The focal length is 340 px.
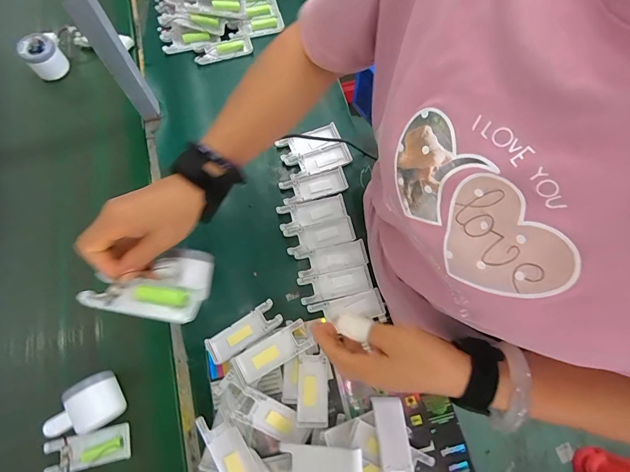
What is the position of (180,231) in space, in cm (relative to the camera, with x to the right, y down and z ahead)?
(-12.9, -0.4, 32.8)

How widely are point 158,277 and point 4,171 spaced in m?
0.474

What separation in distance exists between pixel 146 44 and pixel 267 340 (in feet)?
1.995

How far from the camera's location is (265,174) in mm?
555

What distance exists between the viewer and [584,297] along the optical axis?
0.174 m

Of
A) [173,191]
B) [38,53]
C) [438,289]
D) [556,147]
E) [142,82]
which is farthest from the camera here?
[38,53]

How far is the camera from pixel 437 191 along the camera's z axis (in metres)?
0.223

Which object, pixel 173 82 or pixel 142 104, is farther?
pixel 173 82

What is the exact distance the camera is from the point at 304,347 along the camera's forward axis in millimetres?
458

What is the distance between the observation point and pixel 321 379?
0.461 m

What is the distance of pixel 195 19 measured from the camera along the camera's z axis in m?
0.626

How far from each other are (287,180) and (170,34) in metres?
0.382

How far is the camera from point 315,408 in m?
0.443

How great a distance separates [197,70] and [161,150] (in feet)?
0.588

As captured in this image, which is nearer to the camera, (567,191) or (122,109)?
(567,191)

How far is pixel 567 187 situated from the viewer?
0.170 m

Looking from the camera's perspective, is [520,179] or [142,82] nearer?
[520,179]

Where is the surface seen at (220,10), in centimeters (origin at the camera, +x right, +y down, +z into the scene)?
(-17.4, -41.4, 62.8)

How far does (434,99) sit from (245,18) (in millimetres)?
592

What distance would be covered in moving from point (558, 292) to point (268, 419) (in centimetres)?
37.6

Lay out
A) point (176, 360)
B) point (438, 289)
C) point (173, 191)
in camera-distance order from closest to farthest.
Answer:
point (438, 289) < point (173, 191) < point (176, 360)

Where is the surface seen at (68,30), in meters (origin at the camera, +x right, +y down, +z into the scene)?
(-0.472, -0.394, 0.656)

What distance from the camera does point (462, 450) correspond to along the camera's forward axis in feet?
1.461
